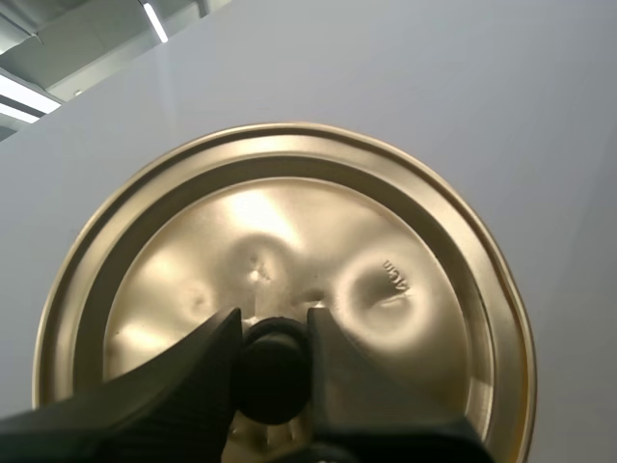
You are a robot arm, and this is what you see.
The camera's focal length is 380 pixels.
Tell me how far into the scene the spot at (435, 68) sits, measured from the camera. It's about 15.9 inches away.
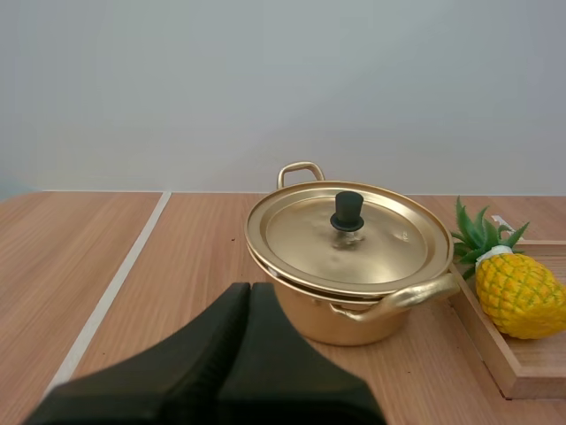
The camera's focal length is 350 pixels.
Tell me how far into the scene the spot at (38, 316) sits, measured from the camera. It's about 11.5 inches away.
